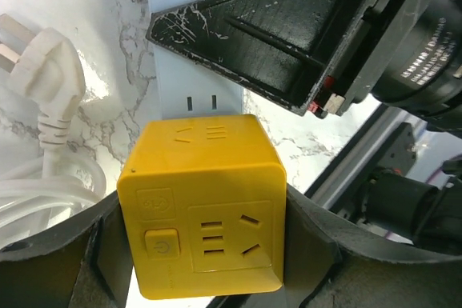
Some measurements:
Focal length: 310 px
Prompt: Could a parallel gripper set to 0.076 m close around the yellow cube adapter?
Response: Yes

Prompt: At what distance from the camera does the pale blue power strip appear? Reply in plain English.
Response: The camera is 0.162 m from the pale blue power strip.

